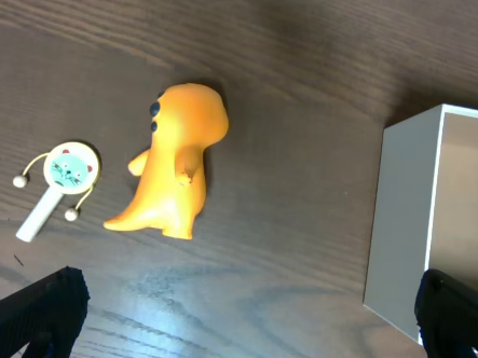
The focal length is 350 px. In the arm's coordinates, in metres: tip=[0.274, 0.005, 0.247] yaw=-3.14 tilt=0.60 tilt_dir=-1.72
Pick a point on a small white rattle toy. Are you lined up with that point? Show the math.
Small white rattle toy: at (72, 162)
Going straight down, the gripper lands at: (217, 232)
Gap right in the image ≈ -0.141 m
Gap up in the image ≈ 0.066 m
Image right, in the arm's axes = (cos(yaw), sin(yaw)) = (cos(-3.14), sin(-3.14)) = (-1.000, -0.002)
Image up, in the arm's axes = (-sin(yaw), cos(yaw)) = (0.002, -1.000)
Move = gap right * image right + gap up * image up = -0.141 * (-1.000, -0.002) + 0.066 * (0.002, -1.000) = (0.141, -0.066) m
Goal = tip + move = (0.274, 0.005) + (0.141, -0.066) = (0.415, -0.061) m
Length of the move = sqrt(0.141^2 + (-0.066)^2) = 0.156 m
Lined up (within 0.02 m)? 0.156 >= 0.02, so no
